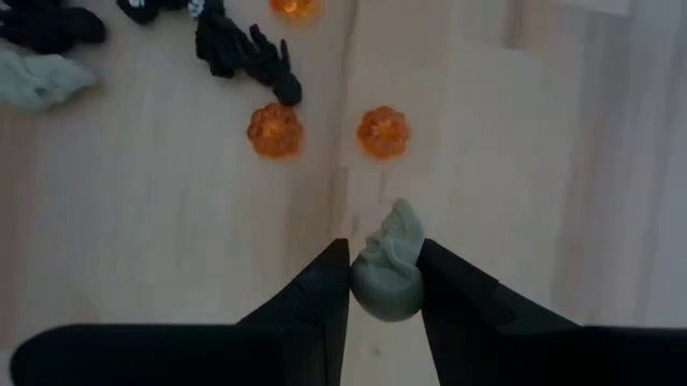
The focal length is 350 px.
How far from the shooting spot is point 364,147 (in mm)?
157

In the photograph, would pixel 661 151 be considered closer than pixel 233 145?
No

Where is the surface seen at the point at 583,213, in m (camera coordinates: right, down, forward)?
(0.118, 0.009, 0.172)

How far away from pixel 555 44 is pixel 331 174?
0.125m

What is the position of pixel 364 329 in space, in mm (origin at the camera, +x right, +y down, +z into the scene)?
(9, 61, 160)

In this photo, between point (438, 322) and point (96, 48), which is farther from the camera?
point (96, 48)

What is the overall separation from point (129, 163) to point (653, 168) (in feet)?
0.813

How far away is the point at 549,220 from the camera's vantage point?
0.558ft

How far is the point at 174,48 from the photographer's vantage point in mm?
146

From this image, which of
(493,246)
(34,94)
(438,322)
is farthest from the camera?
(493,246)

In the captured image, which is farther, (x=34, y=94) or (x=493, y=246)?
(x=493, y=246)

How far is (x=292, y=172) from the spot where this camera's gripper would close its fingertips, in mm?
62

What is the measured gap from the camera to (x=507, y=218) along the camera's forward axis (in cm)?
16.7

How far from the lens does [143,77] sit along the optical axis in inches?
5.69

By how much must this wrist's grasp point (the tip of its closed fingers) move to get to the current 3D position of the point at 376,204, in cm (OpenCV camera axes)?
(0.4, -1.4, 5.0)

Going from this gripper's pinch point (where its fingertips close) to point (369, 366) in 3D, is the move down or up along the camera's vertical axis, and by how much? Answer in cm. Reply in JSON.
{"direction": "down", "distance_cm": 6.0}

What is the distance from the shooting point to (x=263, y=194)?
152 millimetres

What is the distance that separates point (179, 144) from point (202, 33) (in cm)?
4.5

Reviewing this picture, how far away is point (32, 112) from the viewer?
0.139 m

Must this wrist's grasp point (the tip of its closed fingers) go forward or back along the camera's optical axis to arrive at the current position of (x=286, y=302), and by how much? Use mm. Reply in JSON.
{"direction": "back", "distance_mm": 42}

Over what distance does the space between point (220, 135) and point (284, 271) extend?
65mm

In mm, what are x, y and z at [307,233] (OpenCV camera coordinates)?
(-16, 17, 155)

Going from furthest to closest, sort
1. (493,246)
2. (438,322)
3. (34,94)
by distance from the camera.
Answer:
1. (493,246)
2. (34,94)
3. (438,322)

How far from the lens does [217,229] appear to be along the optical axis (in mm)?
150

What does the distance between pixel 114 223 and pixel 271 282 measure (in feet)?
0.227

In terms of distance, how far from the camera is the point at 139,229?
146 mm

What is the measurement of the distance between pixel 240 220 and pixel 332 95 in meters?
0.067
